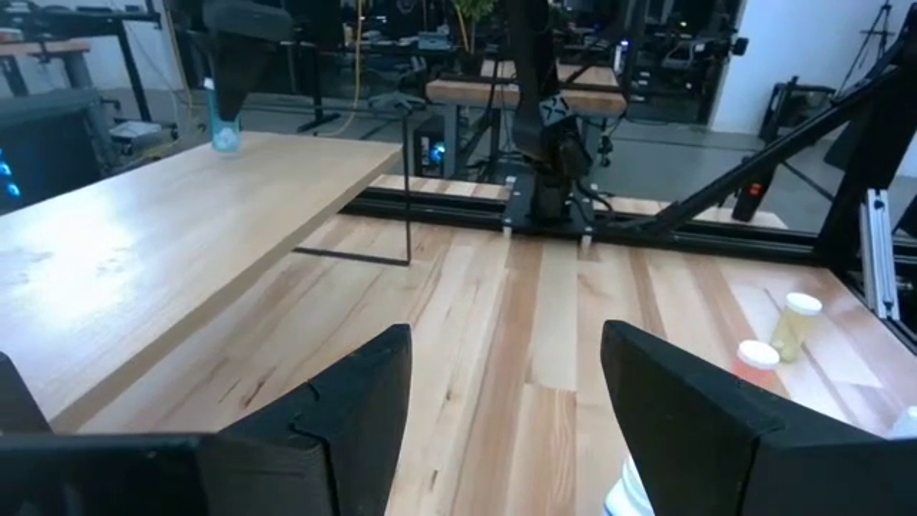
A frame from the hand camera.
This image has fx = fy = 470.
> Would you agree or disagree with calling it a mistake to say the white bottle at x=622, y=493 is right of the gripper from the camera's view?
disagree
> Would 'it's to the left of the white bottle at x=622, y=493' be a correct hint for locating the small pale-blue-capped bottle at x=224, y=128 in this photo?
yes
> In a depth map where nearer surfaces are rendered brighter, which of the small pale-blue-capped bottle at x=224, y=128 or the white bottle at x=622, y=493 would appear brighter?
the white bottle
